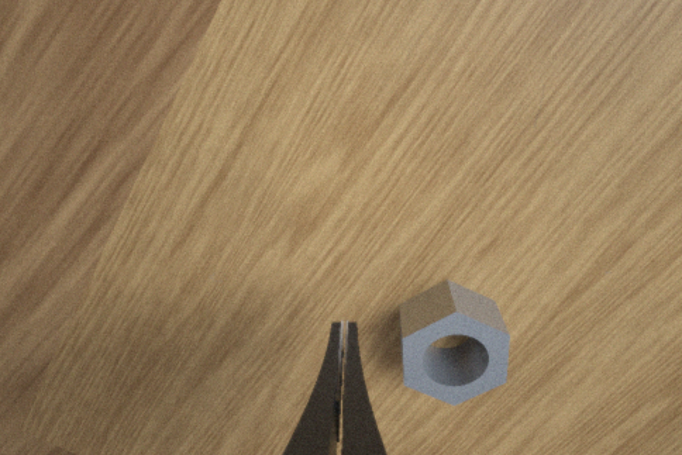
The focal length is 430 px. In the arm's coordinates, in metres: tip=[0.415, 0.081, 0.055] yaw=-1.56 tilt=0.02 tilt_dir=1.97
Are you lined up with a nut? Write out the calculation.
Nut: pixel (461, 361)
Where the gripper would land: (350, 266)
Gap right in the image ≈ 0.046 m
Gap up in the image ≈ -0.037 m
Image right, in the arm's axes = (cos(yaw), sin(yaw)) = (cos(-1.56), sin(-1.56)) = (0.011, -1.000)
Image up, in the arm's axes = (-sin(yaw), cos(yaw)) = (1.000, 0.011)
Move = gap right × image right + gap up × image up = 0.046 × (0.011, -1.000) + (-0.037) × (1.000, 0.011) = (-0.036, -0.046) m
New position = tip + move = (0.415, 0.081) + (-0.036, -0.046) = (0.379, 0.035) m
Distance to move = √((-0.036)² + (-0.046)²) = 0.058 m
Lined up (within 0.02 m)? 0.058 ≥ 0.02, so no
